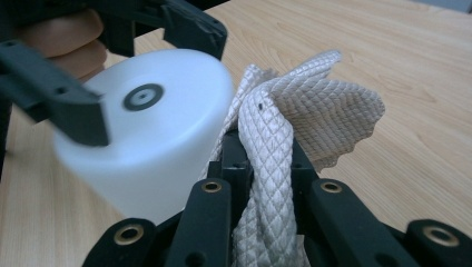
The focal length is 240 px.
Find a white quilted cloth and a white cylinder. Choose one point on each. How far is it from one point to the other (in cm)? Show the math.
White quilted cloth: at (305, 106), depth: about 9.6 cm
White cylinder: at (141, 170), depth: about 8.6 cm
Difference in the image plane: about 6.6 cm
Depth difference = 9.6 - 8.6 = 1.0 cm
Straight-line distance = sqrt(difference in the image plane^2 + depth difference^2) = sqrt(6.6^2 + 1.0^2) = 6.7 cm
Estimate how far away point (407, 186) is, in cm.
18.3
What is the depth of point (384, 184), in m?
0.187
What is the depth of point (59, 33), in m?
0.130
